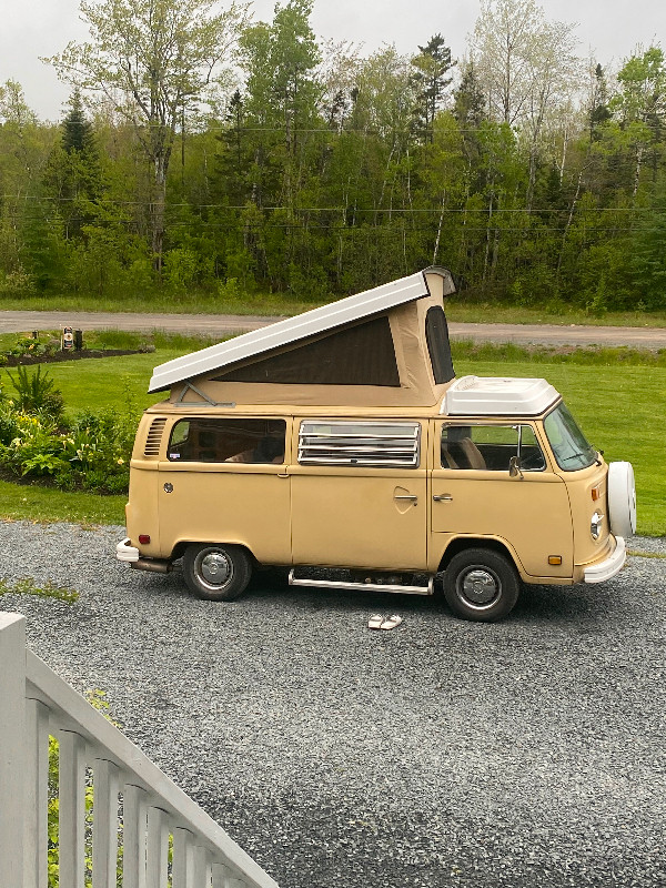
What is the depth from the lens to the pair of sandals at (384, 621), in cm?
891.4
